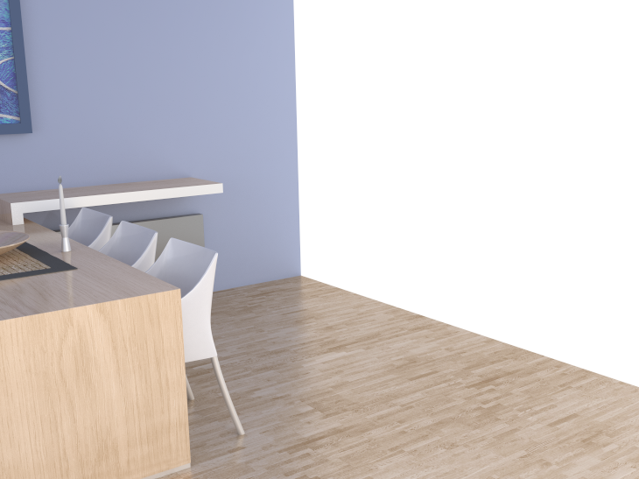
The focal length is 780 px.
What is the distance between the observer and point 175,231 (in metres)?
5.33

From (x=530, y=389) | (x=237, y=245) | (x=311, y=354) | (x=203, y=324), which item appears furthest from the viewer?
(x=237, y=245)

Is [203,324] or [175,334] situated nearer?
[175,334]

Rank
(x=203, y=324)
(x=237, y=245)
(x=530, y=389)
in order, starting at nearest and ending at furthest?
1. (x=203, y=324)
2. (x=530, y=389)
3. (x=237, y=245)

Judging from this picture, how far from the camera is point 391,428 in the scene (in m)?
3.32

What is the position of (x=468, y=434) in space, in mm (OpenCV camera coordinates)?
(629, 823, 3240)

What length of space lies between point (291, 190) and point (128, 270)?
2.80m

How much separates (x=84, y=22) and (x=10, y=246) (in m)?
2.03

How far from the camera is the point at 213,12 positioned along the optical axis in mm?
5337

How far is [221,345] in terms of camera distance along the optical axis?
4.47 m

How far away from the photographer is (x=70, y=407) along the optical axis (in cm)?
273

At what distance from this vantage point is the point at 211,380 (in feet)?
12.9

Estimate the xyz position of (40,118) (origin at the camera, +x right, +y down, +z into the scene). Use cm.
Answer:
(-169, -73, 480)

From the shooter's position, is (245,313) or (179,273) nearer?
(179,273)

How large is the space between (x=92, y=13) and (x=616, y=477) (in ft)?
13.0

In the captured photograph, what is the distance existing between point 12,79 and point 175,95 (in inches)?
41.4

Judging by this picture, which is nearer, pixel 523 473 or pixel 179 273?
pixel 523 473

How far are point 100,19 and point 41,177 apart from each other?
105 centimetres

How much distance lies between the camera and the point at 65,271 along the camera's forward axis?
3.23 m

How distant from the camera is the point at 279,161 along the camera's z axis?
5.82m

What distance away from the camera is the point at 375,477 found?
2.91 meters

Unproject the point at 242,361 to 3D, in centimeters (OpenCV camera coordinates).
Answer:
(-42, 66, 420)

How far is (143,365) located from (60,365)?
297 millimetres
